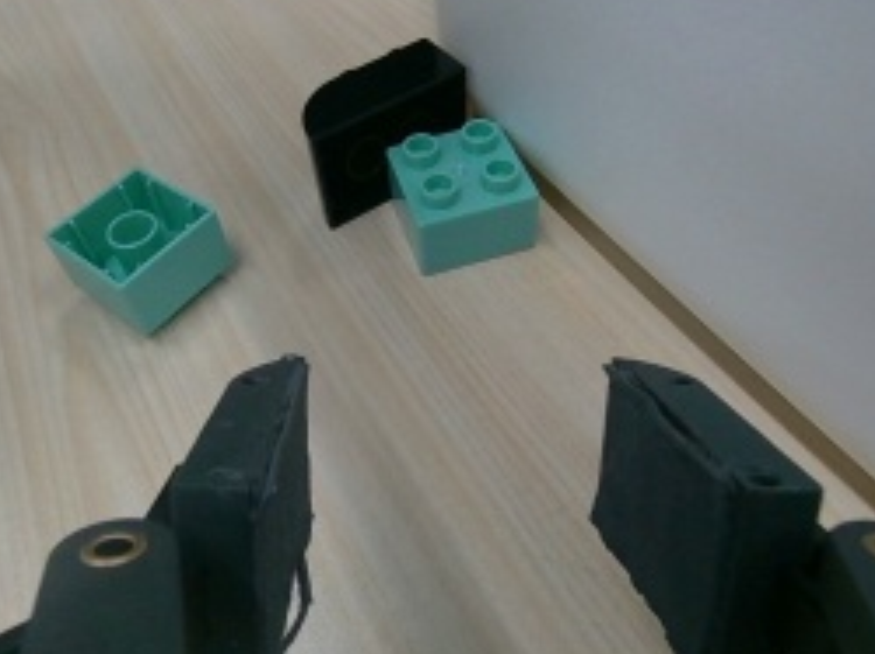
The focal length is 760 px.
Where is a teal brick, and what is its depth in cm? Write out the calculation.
Location: (460, 183)
Edges: (401, 210), (526, 176)
Size in the image = √((526 - 401)² + (210 - 176)²) = 130 px
True size ≈ 3.2 cm
Distance from the camera = focal length · true size / size in the image = 760 · 3.2 / 130 = 18.7 cm
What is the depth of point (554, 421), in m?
0.17
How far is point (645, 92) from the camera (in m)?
0.15
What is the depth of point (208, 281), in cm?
20.0
